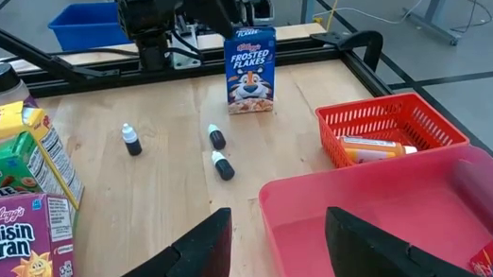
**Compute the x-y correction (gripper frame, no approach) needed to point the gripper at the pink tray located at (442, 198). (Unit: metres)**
Go 0.223 metres to the right and 0.107 metres down.

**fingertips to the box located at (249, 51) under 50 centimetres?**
yes

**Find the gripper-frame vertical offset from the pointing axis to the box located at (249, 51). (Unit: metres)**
In the gripper frame, the vertical correction needed to align with the box located at (249, 51) is 0.057 metres up.

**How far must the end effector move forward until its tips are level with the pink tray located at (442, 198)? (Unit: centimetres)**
The pink tray located at (442, 198): 23.3 centimetres.

